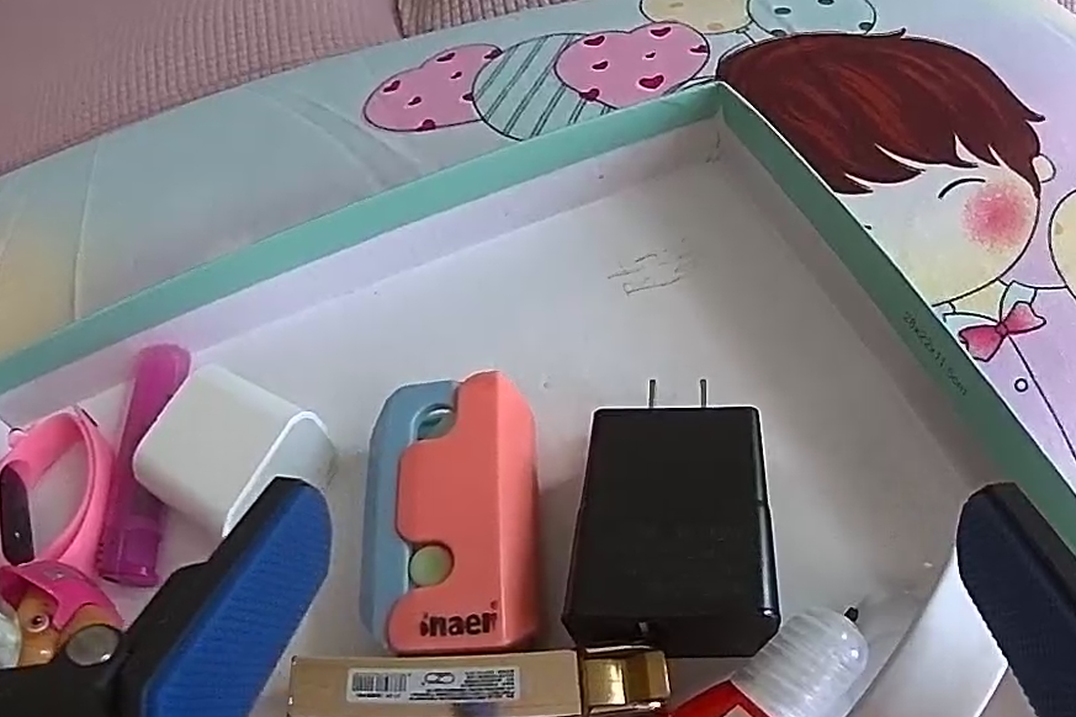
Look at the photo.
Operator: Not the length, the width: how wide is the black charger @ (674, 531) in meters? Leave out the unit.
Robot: 0.039
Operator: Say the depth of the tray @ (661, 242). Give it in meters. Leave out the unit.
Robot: 0.234
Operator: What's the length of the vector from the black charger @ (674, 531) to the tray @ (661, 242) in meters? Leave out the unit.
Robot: 0.108
